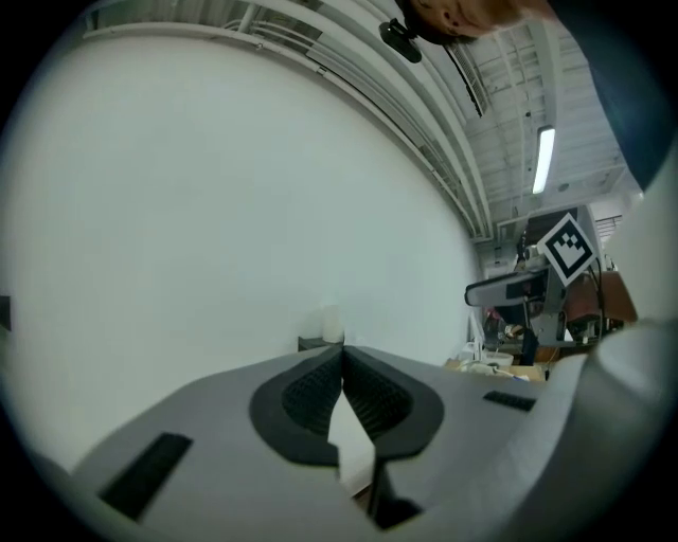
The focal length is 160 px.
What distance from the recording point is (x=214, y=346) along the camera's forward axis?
0.937ft

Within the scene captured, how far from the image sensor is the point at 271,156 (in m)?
0.43

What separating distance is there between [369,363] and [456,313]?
5.933 ft

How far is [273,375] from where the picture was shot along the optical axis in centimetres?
6.6

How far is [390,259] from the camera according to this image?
733mm

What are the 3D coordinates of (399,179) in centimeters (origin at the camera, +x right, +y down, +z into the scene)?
(41.2, -61.2, 96.7)

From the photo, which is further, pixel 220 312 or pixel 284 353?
pixel 284 353

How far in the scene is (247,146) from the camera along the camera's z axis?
1.257 ft

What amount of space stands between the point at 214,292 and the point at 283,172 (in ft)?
1.34

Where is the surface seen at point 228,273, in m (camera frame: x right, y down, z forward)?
(-0.261, 0.011, 0.332)

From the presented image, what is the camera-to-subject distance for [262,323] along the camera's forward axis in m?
0.36

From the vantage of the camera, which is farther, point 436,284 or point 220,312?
point 436,284

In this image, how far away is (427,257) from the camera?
3.393 ft

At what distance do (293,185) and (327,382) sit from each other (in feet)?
1.75

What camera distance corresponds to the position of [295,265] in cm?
44.2

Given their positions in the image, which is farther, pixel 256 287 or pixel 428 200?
pixel 428 200

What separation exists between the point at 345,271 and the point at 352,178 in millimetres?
426

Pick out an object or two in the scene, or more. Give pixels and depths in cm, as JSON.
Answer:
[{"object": "roll", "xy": [332, 322], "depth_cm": 46.2}]
